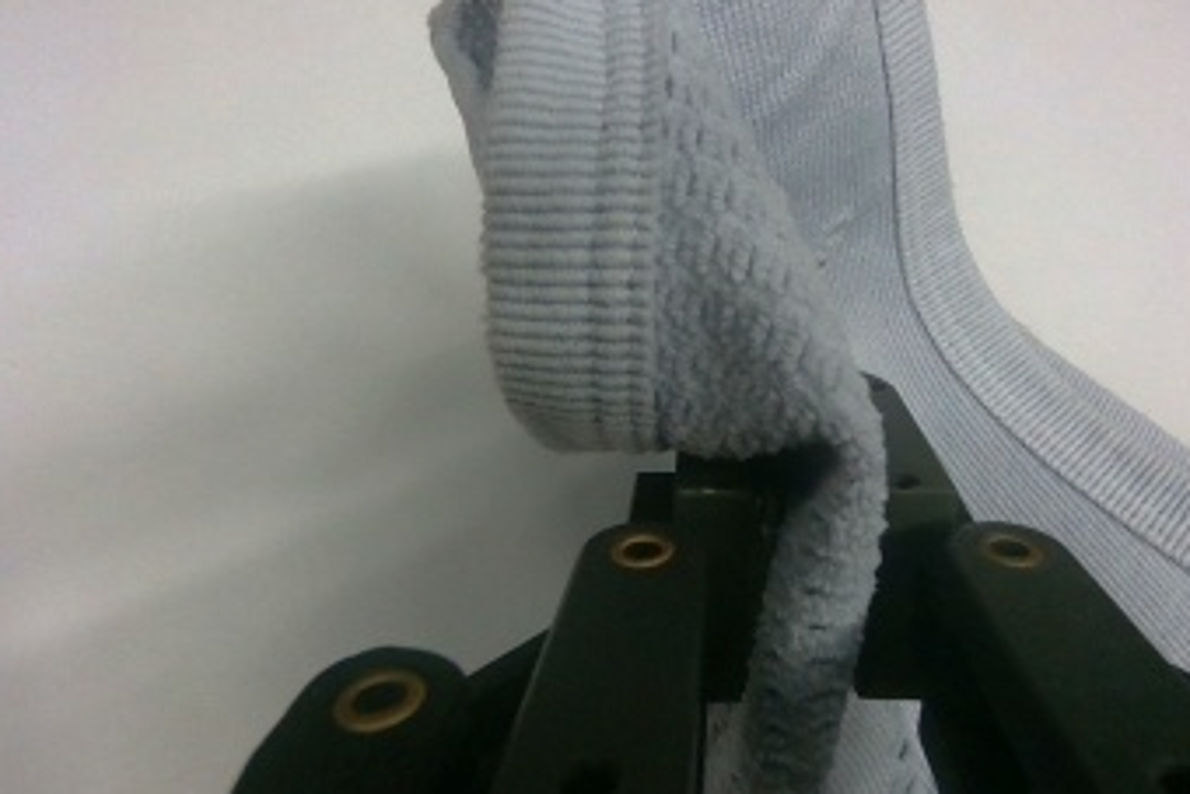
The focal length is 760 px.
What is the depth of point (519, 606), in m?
0.18
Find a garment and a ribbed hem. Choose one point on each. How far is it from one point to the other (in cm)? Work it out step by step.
Garment: at (687, 117), depth ≈ 7.6 cm
Ribbed hem: at (568, 169), depth ≈ 7.4 cm
Difference in the image plane ≈ 1.3 cm
Depth difference = 7.6 - 7.4 = 0.2 cm
Straight-line distance = √(difference in the image plane² + depth difference²) = √(1.3² + 0.2²) = 1.3 cm
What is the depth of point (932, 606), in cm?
7.6
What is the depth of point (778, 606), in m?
0.08
